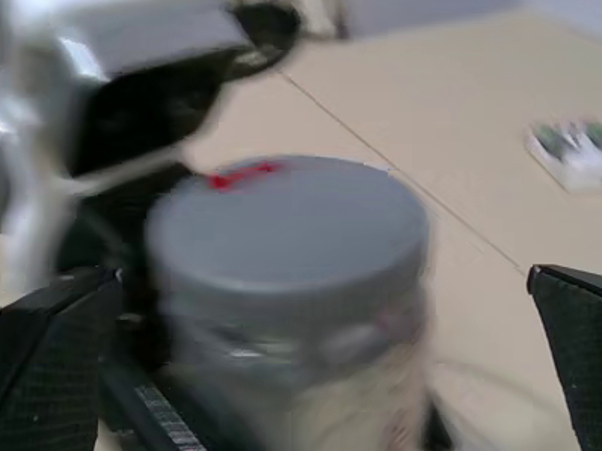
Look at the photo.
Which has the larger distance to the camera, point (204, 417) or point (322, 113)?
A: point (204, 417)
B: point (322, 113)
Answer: B
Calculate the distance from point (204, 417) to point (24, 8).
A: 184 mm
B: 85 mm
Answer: B
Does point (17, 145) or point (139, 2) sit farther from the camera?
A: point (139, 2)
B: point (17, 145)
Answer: B
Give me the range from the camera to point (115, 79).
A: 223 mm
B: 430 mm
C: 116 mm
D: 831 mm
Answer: C
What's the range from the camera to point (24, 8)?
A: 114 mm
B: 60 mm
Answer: A
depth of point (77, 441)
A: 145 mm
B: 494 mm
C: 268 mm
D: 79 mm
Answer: D
